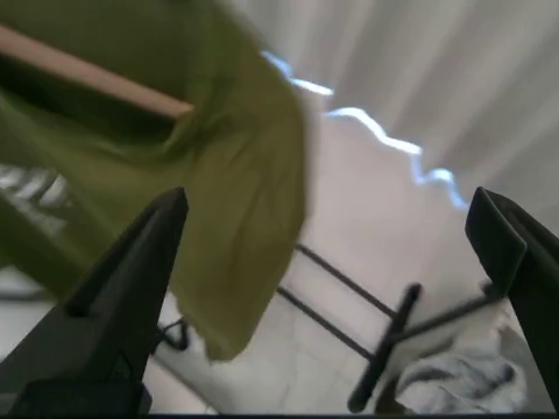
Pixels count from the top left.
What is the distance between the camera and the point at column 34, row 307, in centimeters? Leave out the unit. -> 92.0
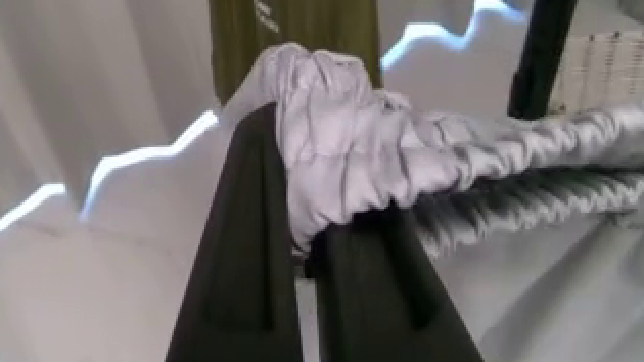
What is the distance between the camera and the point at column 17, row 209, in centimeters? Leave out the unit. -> 136.4
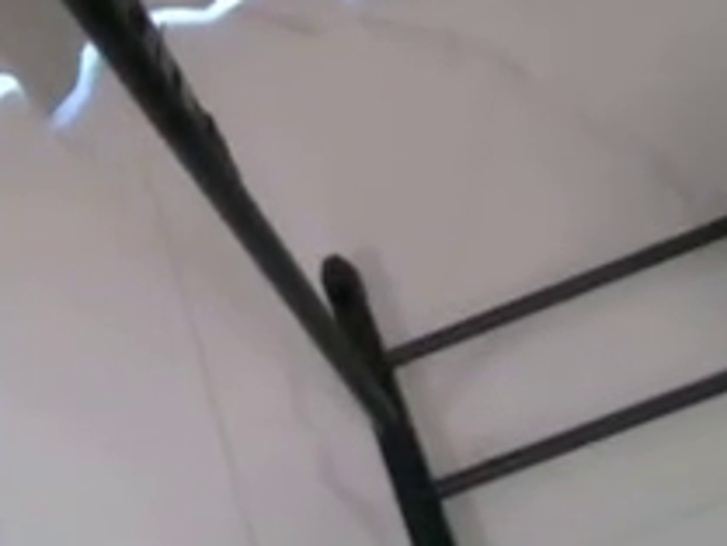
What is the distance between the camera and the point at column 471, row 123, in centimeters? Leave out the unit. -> 127.5
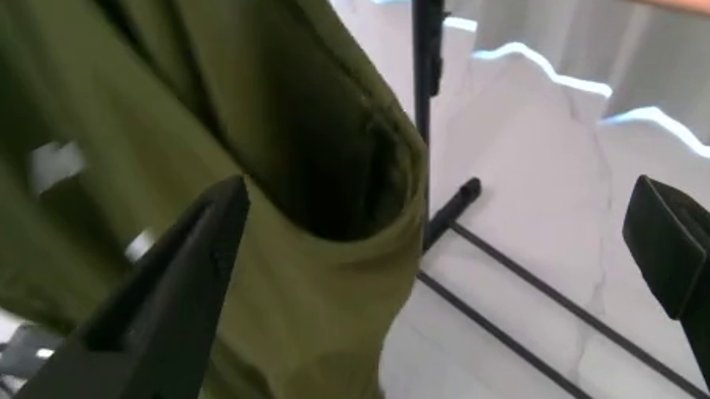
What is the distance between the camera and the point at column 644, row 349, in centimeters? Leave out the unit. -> 95.2
